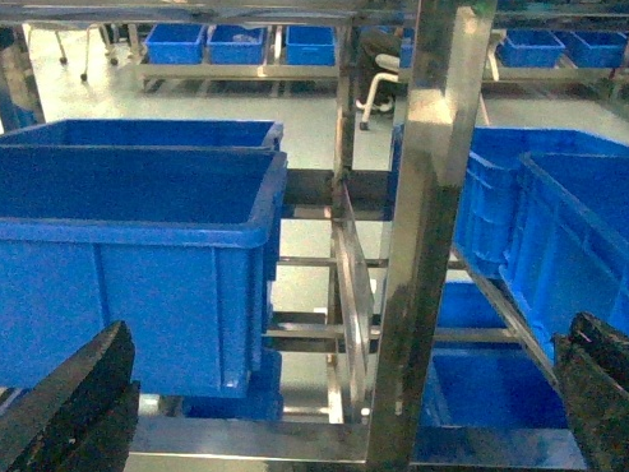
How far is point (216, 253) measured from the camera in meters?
0.412

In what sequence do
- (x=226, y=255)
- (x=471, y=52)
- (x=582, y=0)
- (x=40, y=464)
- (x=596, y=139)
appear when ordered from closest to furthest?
(x=40, y=464) → (x=471, y=52) → (x=226, y=255) → (x=582, y=0) → (x=596, y=139)

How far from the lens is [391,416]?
0.395 metres

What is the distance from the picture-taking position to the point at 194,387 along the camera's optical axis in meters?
0.468

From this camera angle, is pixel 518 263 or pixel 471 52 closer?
pixel 471 52

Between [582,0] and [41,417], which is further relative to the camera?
[582,0]

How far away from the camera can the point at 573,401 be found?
0.099 m

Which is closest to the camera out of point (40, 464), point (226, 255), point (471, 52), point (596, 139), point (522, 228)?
point (40, 464)

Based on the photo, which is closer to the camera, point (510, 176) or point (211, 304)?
point (211, 304)

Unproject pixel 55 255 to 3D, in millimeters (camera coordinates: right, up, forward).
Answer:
(-212, -16, 416)

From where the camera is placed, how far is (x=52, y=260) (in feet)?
1.372

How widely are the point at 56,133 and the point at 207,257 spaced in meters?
0.765

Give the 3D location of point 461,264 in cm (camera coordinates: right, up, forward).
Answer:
(24.7, -4.8, 87.5)

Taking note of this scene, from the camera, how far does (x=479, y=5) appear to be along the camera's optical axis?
24.1cm

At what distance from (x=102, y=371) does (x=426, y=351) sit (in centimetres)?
30.5

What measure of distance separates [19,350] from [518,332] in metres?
0.557

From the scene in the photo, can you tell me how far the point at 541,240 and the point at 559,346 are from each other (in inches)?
20.18

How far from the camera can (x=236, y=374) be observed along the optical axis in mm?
465

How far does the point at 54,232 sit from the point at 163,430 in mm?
193

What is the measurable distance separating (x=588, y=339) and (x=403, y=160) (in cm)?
20.0

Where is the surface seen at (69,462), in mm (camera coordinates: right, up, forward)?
(-37, -35, 78)

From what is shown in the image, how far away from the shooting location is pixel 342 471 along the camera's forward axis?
43.2 cm

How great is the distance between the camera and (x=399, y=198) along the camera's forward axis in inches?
11.71
